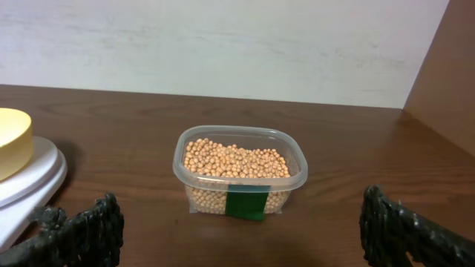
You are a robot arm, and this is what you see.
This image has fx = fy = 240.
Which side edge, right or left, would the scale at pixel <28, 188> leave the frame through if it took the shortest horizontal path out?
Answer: Left
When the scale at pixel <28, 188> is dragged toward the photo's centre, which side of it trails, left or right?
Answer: Left
